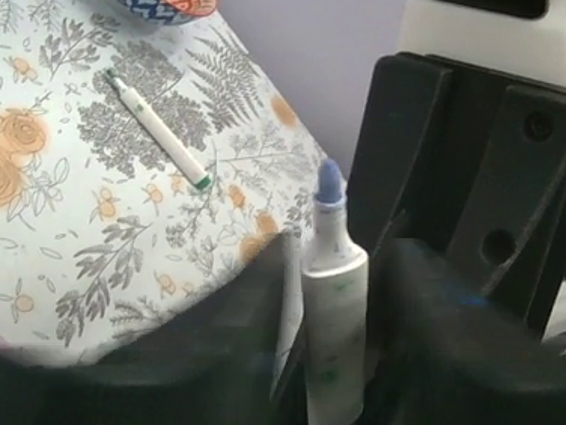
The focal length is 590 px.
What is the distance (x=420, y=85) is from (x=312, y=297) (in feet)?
0.264

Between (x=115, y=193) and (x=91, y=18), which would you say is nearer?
(x=115, y=193)

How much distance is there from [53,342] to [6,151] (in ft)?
0.374

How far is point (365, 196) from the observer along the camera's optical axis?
0.166 m

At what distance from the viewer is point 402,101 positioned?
0.540 ft

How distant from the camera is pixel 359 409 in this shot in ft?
0.434

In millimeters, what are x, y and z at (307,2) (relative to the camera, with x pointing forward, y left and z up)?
(652, -28, 236)

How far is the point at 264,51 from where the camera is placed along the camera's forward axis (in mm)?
693

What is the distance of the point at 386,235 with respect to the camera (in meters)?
0.162

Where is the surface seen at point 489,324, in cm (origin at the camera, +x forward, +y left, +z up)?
(8.7, -3.1, -1.7)

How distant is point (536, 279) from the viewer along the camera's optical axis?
0.531 feet

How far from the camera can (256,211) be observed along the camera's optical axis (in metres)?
0.522

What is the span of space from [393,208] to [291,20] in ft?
1.809

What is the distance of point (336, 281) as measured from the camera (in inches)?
4.24

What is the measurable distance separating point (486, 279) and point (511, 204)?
0.020 meters

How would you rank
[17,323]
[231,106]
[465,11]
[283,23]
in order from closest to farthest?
1. [465,11]
2. [17,323]
3. [231,106]
4. [283,23]

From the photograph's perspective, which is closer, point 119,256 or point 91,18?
point 119,256
